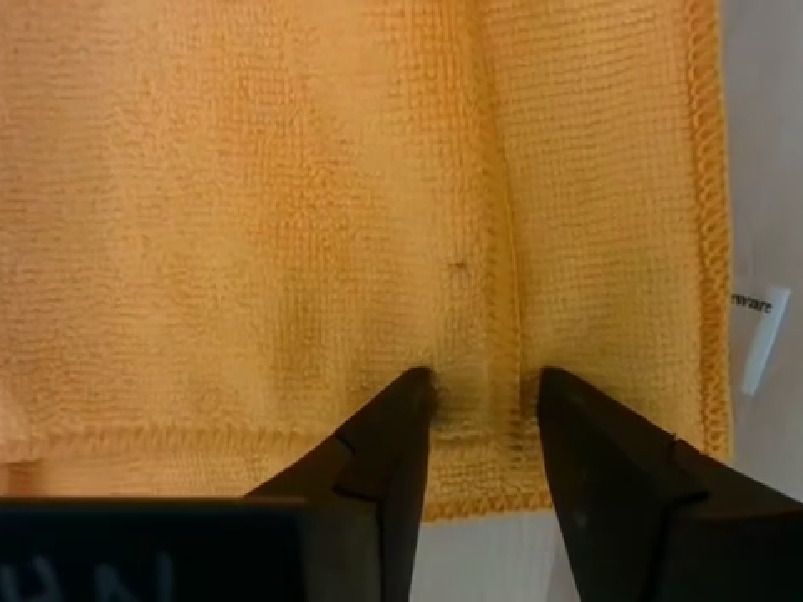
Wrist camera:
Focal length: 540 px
The end effector points straight at the white label near (755, 331) after shifting 2 inches to the right and 1 inch up.
The picture puts the orange towel near (475, 393) at a depth of 4 inches.
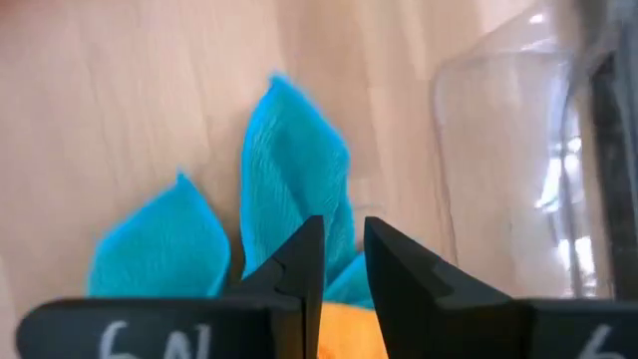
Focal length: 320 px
The picture puts the teal-blue towel near (289, 175) at a depth of 7 inches.
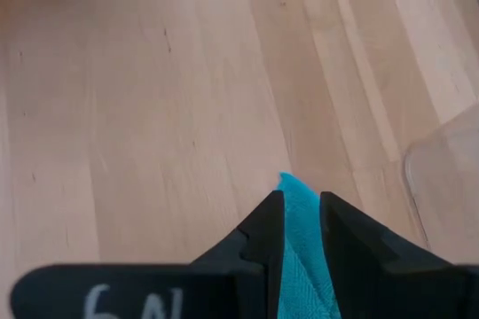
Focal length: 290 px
The picture puts the teal-blue towel near (301, 239) at a depth of 8 inches.
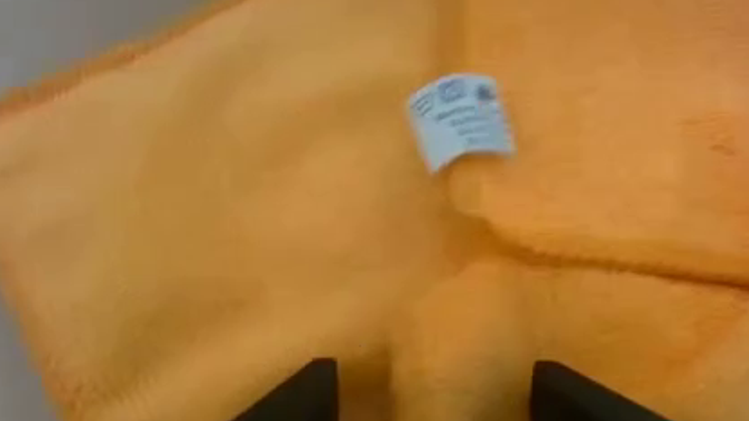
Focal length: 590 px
The picture puts the white tag at a depth of 5 inches.
